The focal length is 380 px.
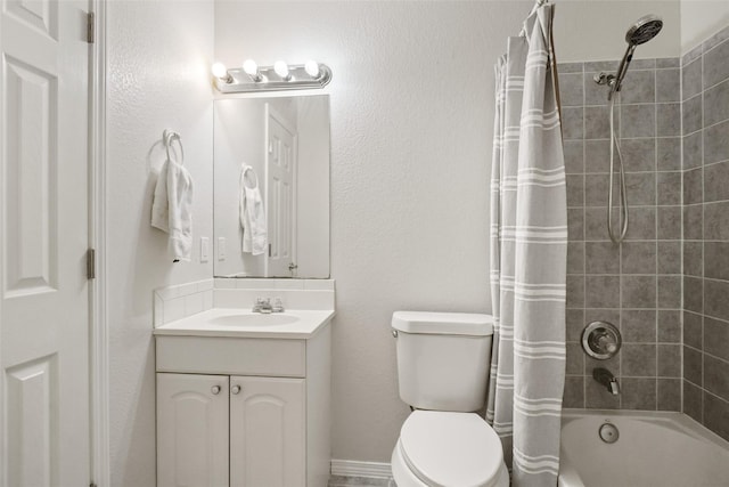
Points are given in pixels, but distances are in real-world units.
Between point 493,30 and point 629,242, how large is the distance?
1.18m

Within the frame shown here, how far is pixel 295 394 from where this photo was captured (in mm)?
1482

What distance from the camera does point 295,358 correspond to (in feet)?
4.88

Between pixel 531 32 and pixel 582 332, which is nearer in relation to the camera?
pixel 531 32

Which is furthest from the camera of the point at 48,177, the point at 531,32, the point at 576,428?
the point at 576,428

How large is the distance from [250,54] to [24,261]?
4.77 ft

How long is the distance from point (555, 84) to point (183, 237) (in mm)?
1502

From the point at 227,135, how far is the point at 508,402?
182cm

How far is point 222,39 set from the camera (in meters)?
2.01

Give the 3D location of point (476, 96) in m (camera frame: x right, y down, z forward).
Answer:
(0.54, -0.71, 1.85)

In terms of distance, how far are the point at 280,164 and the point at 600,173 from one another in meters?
1.53

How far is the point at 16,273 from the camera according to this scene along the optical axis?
1.02 m

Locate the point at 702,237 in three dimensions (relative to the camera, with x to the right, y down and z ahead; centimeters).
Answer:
(141, -2, 159)

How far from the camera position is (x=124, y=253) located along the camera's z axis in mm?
1389

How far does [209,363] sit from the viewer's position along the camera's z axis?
1.52 m

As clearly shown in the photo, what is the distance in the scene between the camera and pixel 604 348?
5.67ft

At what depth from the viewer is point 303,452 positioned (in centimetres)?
148

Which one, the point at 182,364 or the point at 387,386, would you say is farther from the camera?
the point at 387,386

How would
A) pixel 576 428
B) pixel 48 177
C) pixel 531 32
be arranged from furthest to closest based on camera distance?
pixel 576 428, pixel 531 32, pixel 48 177

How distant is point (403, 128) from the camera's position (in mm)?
1887

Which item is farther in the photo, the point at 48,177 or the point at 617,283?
the point at 617,283

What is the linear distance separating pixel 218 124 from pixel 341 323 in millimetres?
1227

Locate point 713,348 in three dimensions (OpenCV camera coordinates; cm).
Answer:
(140, 42, 153)
